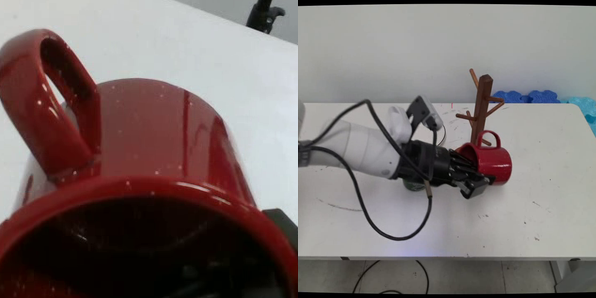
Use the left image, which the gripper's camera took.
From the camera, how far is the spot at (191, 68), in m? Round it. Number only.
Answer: 0.56
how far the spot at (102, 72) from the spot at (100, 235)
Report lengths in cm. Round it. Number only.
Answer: 32
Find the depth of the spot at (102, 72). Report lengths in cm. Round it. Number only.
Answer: 53
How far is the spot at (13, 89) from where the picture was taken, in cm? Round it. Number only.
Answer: 14
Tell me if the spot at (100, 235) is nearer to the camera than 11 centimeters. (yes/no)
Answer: No
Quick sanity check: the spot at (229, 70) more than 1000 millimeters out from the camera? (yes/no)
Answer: No
